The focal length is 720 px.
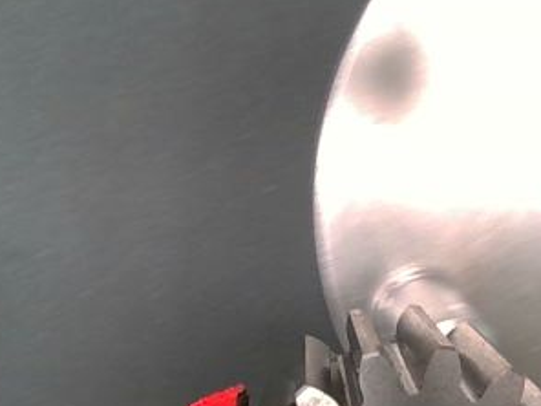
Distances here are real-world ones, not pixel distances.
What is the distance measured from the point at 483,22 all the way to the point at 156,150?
6.4cm

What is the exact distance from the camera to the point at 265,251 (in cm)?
14.0

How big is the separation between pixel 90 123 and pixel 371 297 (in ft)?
0.204

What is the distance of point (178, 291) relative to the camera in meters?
0.142

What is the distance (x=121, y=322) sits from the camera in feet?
0.469

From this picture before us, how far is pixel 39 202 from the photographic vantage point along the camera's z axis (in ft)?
0.455

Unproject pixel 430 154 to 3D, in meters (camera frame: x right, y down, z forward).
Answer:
(0.030, -0.009, 0.133)

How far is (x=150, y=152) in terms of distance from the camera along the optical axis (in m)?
0.137

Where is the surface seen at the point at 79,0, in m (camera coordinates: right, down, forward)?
(-0.034, -0.036, 0.132)

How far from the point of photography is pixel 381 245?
13.6 centimetres

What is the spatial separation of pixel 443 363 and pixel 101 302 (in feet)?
0.271

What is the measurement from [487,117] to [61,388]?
3.90 inches

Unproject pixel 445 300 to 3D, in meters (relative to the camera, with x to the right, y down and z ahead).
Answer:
(0.034, 0.019, 0.136)

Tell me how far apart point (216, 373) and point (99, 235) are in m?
0.036

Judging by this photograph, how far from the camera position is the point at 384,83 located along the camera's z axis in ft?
0.428

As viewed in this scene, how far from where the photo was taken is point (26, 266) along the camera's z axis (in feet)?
0.462

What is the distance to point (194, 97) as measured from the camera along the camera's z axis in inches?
5.32

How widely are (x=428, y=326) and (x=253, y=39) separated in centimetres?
6.8
